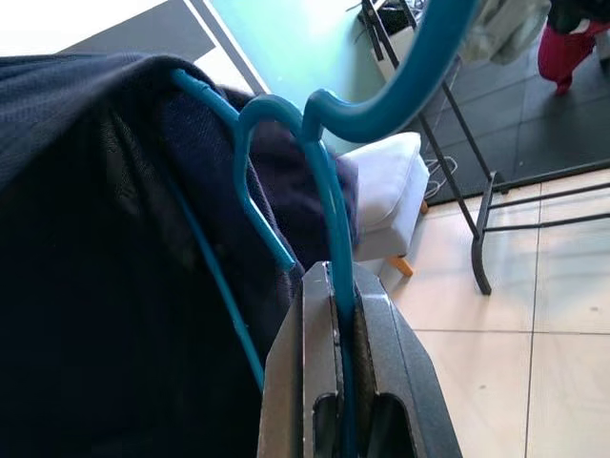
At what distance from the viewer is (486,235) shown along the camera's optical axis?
1251 millimetres

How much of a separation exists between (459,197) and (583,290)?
14.45 inches

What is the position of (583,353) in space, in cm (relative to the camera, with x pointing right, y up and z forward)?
(61.8, -28.6, 85.0)

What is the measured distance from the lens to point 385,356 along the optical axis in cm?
6.8

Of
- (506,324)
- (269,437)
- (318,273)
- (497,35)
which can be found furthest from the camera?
(506,324)

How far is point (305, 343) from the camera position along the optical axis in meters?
0.070

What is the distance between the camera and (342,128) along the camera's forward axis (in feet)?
0.221

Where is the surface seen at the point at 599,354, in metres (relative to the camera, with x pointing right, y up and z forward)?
(0.640, -0.283, 0.836)

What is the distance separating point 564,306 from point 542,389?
0.716ft

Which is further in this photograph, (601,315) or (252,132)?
(601,315)

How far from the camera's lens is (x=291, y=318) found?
0.253 ft

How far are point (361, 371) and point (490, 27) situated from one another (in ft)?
2.620

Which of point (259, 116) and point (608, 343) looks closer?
point (259, 116)

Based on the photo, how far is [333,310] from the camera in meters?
0.077

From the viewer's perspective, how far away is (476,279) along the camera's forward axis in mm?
1070

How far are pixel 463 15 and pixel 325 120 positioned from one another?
2.7 cm

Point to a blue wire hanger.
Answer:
[323,186]

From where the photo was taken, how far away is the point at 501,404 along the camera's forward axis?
34.21 inches
